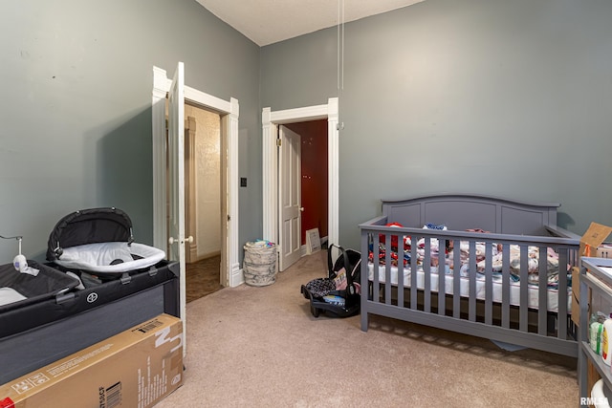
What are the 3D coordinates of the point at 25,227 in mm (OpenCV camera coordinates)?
(-1618, 138, 1577)

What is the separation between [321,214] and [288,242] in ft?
6.48

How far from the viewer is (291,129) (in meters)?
4.07

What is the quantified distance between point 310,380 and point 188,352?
33.8 inches

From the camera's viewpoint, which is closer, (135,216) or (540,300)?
(540,300)

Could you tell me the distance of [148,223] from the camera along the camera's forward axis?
2229 mm

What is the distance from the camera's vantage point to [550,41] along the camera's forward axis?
2.29 metres

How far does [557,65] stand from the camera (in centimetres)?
227

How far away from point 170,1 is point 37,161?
1.75 metres

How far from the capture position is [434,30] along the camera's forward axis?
8.79ft

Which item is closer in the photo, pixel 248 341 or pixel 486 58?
pixel 248 341

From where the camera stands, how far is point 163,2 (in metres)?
2.32

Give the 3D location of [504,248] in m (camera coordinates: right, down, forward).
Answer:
(1.27, 0.29, 1.75)

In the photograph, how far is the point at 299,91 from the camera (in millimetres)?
3328

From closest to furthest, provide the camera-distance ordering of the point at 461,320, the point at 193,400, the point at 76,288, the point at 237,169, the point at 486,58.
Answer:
1. the point at 76,288
2. the point at 193,400
3. the point at 461,320
4. the point at 486,58
5. the point at 237,169

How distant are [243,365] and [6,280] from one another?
1292 mm

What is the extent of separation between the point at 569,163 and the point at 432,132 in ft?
3.60

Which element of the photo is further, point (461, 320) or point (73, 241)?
point (461, 320)

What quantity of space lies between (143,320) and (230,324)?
2.99 ft

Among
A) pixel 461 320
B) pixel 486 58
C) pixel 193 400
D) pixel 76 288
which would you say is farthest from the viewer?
pixel 486 58

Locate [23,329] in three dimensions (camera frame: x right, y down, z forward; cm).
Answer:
(-104, 46, 101)

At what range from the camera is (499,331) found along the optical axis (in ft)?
5.74

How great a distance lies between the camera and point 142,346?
4.21 ft
